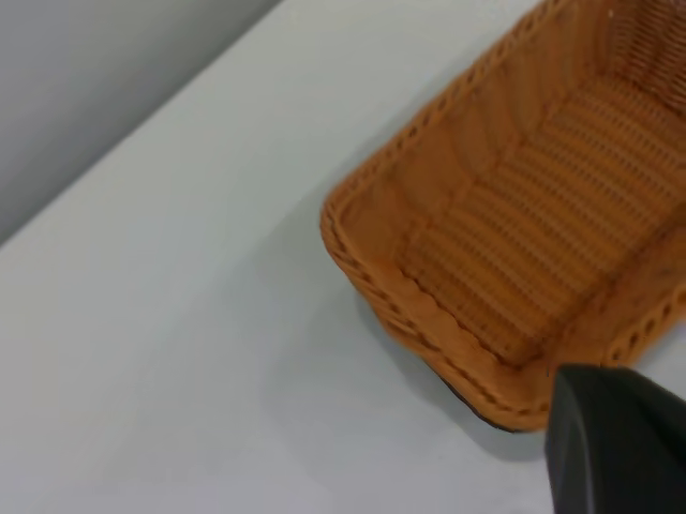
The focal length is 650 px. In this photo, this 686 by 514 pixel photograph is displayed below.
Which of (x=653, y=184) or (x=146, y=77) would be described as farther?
(x=146, y=77)

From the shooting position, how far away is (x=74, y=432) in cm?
58.4

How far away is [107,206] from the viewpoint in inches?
26.34

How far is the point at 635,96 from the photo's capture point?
535 millimetres

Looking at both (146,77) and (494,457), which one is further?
(146,77)

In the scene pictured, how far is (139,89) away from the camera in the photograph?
2.287ft

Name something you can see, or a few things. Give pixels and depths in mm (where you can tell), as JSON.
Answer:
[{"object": "brown basket", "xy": [503, 247], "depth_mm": 503}, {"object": "black basket", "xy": [463, 397]}]

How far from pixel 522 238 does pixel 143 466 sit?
36.5cm

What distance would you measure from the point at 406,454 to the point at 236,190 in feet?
0.975

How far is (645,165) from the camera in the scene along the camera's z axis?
0.508 metres

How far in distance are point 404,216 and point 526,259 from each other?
0.319ft

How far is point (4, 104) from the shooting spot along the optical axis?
0.586m

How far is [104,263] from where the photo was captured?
25.32 inches

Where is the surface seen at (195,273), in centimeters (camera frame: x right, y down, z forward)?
(-14.4, 0.8, 61.3)

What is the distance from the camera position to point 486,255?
0.503m

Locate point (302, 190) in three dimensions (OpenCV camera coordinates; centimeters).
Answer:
(-4.5, -7.1, 62.0)

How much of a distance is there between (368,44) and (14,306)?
43.8 cm
